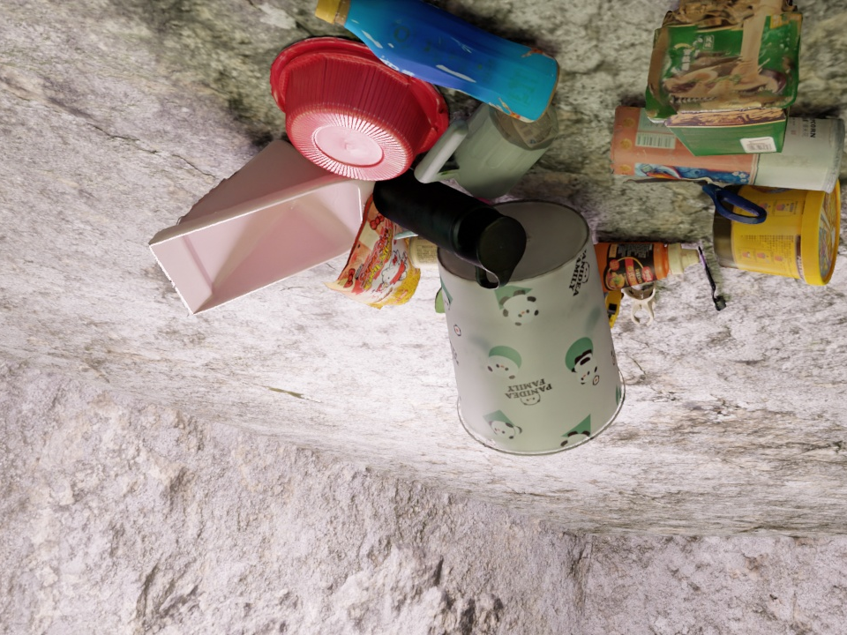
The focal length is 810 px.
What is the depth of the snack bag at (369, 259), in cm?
107.6
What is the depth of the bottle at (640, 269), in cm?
105.7
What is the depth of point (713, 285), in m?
1.111
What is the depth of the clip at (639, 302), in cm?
119.4
